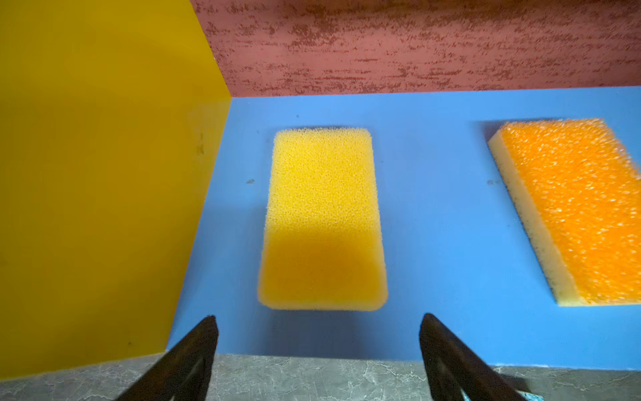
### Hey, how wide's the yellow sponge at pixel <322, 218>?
~6.9 centimetres

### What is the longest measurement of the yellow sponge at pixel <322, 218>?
~11.3 centimetres

